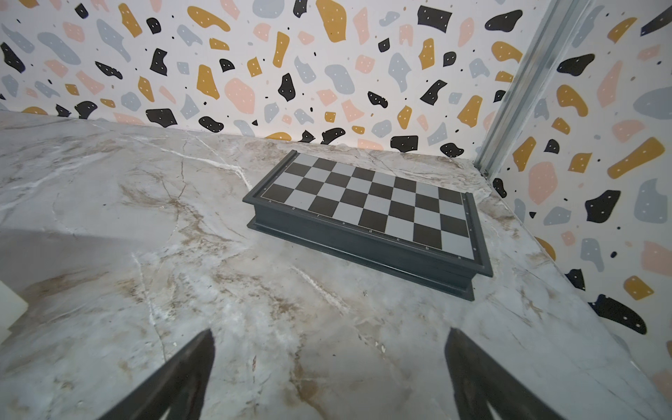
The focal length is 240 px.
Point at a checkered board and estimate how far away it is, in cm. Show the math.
Location: (416, 212)
Endpoints: (275, 177), (470, 228)
Size in pixels = sqrt((470 - 275)**2 + (228 - 177)**2) = 202 px
Actual size ~ 22.6 cm
Depth = focal length * actual size / size in pixels = 240 * 22.6 / 202 = 26.9 cm
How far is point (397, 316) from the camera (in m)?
0.209
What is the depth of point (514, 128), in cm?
42.4
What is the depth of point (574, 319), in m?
0.221
